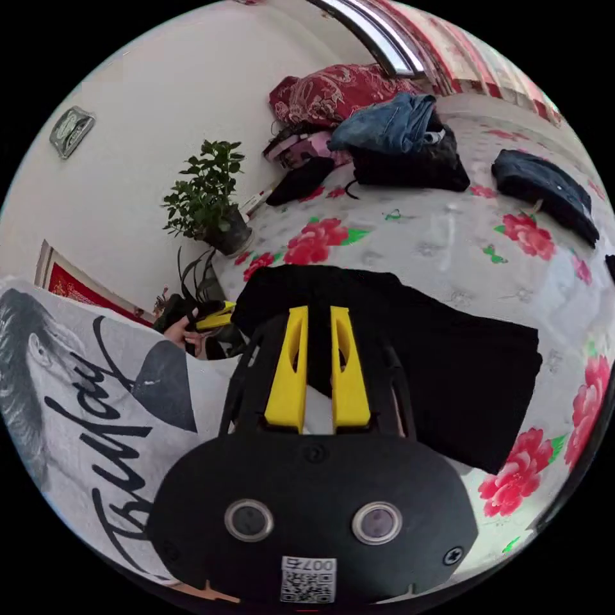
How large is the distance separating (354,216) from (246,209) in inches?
32.02

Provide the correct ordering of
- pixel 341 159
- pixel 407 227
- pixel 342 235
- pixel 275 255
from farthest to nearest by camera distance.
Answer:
1. pixel 341 159
2. pixel 275 255
3. pixel 342 235
4. pixel 407 227

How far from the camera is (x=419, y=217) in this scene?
340 mm

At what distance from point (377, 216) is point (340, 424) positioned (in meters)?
0.493

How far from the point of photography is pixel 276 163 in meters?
0.913

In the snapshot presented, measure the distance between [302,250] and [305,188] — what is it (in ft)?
1.364

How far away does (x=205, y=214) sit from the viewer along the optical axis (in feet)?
1.535

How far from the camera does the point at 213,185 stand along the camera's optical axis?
1.789 ft

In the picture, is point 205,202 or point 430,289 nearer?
point 430,289

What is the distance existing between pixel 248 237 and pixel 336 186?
436mm

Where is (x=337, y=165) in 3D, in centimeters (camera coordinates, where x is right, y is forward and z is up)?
(15.3, 73.9, 77.4)

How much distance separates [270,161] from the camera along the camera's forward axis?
0.900m

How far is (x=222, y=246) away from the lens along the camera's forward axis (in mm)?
678

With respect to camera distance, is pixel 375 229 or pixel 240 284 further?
pixel 240 284

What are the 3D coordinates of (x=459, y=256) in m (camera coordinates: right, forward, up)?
(0.281, 0.252, 0.107)

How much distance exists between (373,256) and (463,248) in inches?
7.44

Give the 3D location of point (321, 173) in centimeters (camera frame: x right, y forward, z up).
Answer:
(6.1, 70.1, 67.2)

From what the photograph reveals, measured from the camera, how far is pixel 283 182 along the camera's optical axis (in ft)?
2.554

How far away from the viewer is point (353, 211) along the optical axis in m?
0.474

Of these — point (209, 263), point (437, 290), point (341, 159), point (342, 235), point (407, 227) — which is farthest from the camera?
point (209, 263)

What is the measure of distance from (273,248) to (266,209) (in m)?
0.488

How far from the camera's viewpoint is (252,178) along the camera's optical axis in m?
0.943

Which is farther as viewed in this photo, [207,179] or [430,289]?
[207,179]
